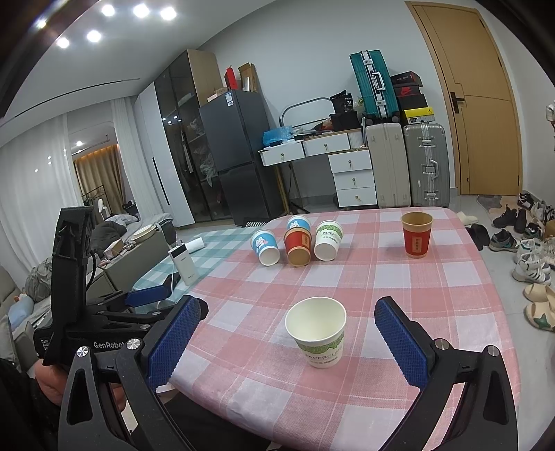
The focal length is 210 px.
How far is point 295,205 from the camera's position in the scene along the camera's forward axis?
2438 millimetres

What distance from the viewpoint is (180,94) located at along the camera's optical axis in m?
2.03

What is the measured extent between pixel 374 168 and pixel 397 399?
1.73 m

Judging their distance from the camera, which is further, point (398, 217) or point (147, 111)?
point (147, 111)

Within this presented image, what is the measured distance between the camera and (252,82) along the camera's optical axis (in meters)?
2.01

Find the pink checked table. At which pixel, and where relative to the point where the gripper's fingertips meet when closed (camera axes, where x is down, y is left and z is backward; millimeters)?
(382, 270), offset (29, -199, -282)

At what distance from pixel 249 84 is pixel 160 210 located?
2334mm

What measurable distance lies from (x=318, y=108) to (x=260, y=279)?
6.799 feet

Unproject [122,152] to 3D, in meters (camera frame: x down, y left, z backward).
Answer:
(-1.330, 2.504, -2.332)

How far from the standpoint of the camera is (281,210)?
7.835 feet

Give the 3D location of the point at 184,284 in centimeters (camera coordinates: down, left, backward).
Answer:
(17.7, 39.9, -75.1)

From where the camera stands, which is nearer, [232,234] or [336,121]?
[232,234]

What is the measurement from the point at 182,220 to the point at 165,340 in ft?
10.88

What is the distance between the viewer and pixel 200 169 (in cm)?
246.6

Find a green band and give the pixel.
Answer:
[325, 347]

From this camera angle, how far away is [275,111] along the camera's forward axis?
2.14 metres

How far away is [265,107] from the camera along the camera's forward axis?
215.9 cm

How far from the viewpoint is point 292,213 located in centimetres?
234.8

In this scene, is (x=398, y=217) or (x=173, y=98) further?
(x=173, y=98)
